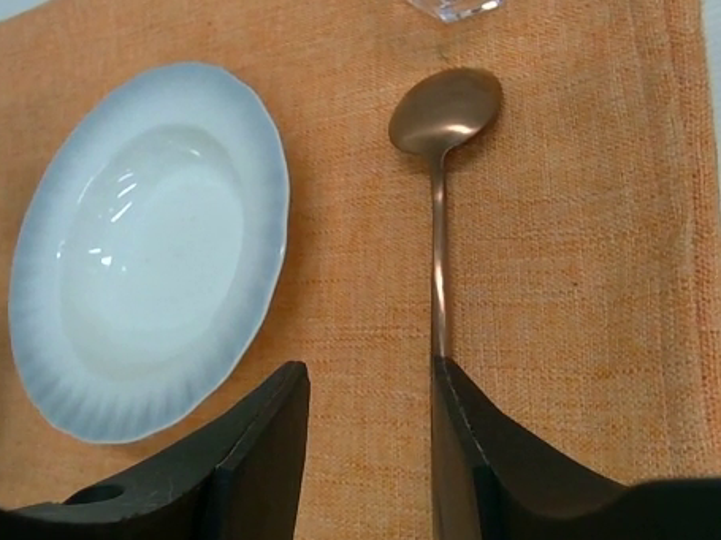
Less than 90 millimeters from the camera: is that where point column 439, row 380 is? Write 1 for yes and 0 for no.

0

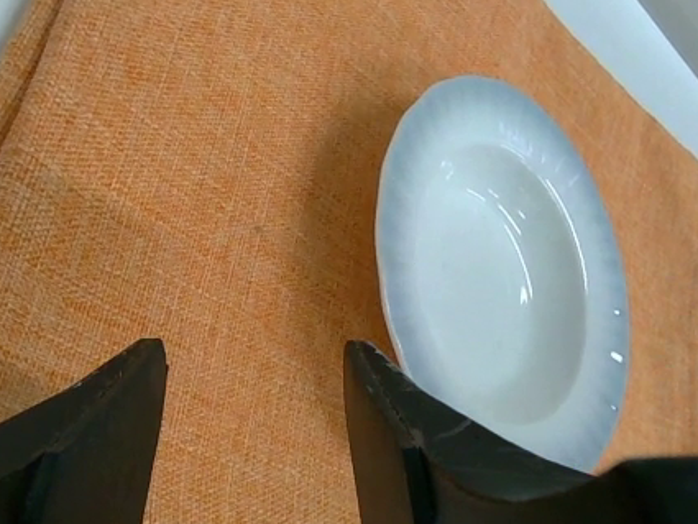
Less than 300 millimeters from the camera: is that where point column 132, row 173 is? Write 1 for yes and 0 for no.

1

